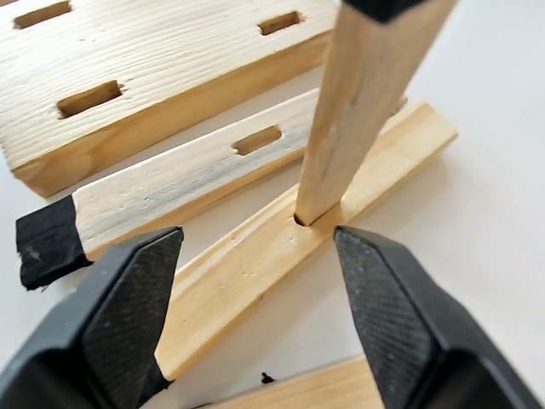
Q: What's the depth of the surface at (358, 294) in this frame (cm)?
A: 8.2 cm
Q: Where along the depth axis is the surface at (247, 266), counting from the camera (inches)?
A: 5.0 in
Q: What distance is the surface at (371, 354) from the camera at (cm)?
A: 7.4 cm
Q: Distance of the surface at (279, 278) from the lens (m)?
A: 0.125 m
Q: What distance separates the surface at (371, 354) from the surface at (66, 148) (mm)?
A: 169 mm
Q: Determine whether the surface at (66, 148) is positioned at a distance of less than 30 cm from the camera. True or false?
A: True
